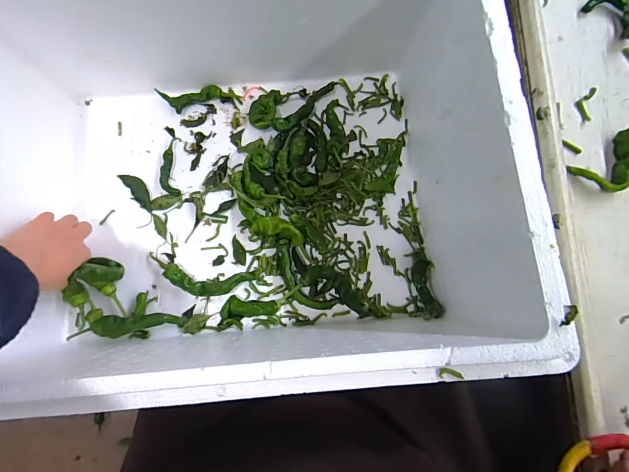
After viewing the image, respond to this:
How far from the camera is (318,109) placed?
57.3 cm

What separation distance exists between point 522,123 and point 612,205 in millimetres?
180

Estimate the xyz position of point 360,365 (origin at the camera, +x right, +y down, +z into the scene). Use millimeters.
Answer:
(35, 102, 292)

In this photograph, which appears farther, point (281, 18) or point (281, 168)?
point (281, 168)

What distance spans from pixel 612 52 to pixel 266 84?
1.500 feet

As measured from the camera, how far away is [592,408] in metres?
0.370

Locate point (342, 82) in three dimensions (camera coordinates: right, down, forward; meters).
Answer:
(0.044, -0.253, 0.579)

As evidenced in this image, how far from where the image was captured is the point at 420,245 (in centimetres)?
55.0

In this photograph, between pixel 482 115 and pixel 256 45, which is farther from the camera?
pixel 256 45

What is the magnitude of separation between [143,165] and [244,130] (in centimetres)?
17.1

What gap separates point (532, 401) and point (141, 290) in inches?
20.19

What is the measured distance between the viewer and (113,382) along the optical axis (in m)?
0.277

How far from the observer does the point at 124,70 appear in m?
0.498

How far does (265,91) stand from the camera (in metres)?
0.571

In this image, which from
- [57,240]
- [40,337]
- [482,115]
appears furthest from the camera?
[40,337]

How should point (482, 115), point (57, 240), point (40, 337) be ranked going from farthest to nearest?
point (40, 337), point (57, 240), point (482, 115)

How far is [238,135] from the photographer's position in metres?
0.560

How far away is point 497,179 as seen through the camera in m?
0.353

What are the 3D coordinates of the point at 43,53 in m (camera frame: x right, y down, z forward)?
(-0.356, -0.240, 0.427)

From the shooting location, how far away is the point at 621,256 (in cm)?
40.6

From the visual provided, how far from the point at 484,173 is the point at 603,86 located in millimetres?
216

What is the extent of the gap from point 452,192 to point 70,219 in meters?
0.502
